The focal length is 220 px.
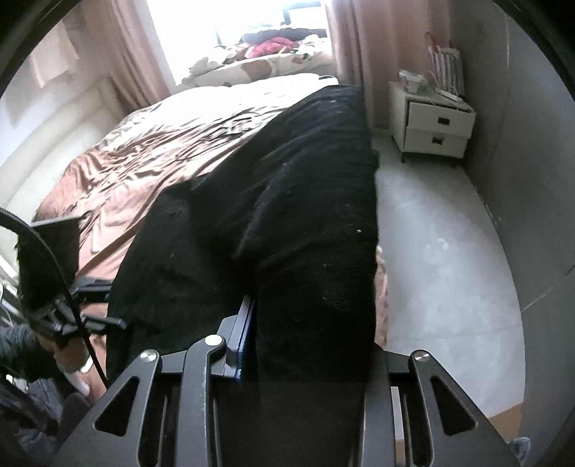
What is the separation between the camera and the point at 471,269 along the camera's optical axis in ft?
2.031

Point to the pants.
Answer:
[306,215]

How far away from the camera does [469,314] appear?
534 millimetres

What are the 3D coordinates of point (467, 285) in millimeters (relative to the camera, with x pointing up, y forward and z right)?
(-151, 593, 644)

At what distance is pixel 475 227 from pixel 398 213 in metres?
0.382

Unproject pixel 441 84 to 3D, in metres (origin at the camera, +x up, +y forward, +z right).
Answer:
(0.866, 0.773, 0.864)

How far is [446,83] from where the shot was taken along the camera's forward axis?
2.474 ft

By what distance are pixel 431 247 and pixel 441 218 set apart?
0.172 metres

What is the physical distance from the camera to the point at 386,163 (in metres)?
1.031

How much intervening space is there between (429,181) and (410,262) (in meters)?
0.495

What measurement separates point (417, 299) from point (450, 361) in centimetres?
24.3

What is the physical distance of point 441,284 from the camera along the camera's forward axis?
624mm

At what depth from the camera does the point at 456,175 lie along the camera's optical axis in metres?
0.903

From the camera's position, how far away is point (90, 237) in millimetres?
403

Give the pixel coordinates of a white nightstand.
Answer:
(431, 125)

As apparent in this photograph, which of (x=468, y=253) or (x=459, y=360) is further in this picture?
(x=468, y=253)

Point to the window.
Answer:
(192, 27)

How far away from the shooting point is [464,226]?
725 millimetres
